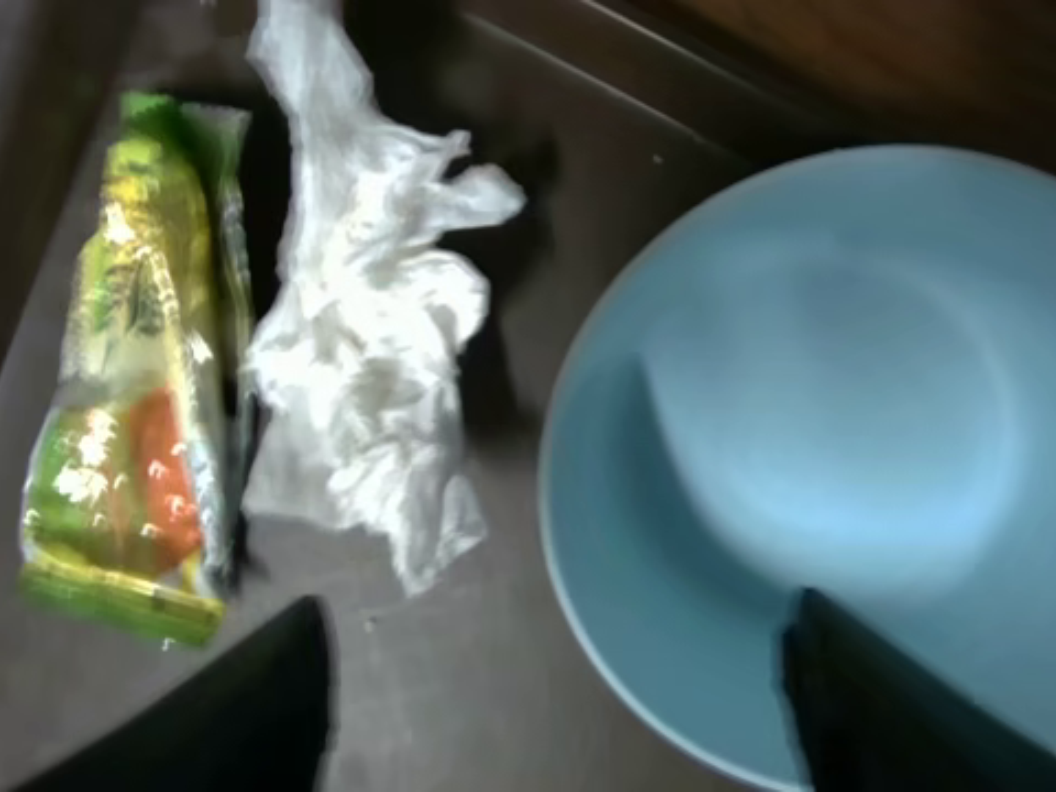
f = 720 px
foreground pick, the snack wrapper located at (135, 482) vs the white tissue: the white tissue
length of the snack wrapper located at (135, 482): 12.8 cm
